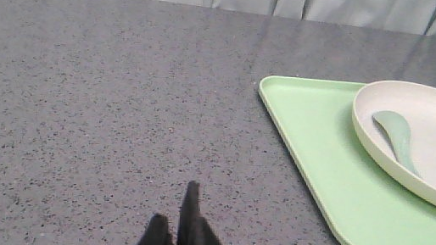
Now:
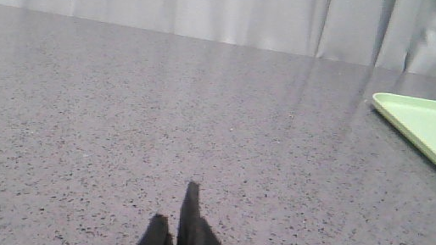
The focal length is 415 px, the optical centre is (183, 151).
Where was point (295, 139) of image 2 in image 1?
[171, 170]
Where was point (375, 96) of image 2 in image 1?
[262, 82]
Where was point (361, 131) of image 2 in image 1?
[243, 140]
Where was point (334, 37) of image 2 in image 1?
out of view
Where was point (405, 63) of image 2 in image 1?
[303, 9]
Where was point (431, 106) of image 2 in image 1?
[318, 84]
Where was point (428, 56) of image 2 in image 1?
[326, 1]
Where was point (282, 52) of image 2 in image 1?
[176, 4]
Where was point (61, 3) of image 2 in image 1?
out of view
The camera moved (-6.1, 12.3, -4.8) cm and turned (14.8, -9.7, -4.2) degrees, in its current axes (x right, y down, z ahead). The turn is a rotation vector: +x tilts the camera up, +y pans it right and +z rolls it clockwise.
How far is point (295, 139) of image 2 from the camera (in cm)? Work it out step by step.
Match in image 1: (171, 170)
Lens distortion: small
Corrected for the turn = (171, 170) rotated by (-14.8, 9.7, 4.2) degrees = (238, 284)
Disparity in y = 284 - 139 = 145 px
Pixels from centre = 284 - 151 = 133 px
Depth = (focal length * move down - pixels from centre * move ahead) / disparity = (415 * 12.3 - 133 * (-4.8)) / 145 = (5104.5 - (-638.4)) / 145 = 5742.9 / 145 = 39.6 cm
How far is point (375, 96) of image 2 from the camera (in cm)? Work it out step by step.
Match in image 1: (262, 82)
Lens distortion: small
Corrected for the turn = (262, 82) rotated by (-14.8, 9.7, 4.2) degrees = (338, 198)
Disparity in y = 198 - 96 = 102 px
Pixels from centre = 198 - 151 = 47 px
Depth = (focal length * move down - pixels from centre * move ahead) / disparity = (415 * 12.3 - 47 * (-4.8)) / 102 = (5104.5 - (-225.6)) / 102 = 5330.1 / 102 = 52.3 cm
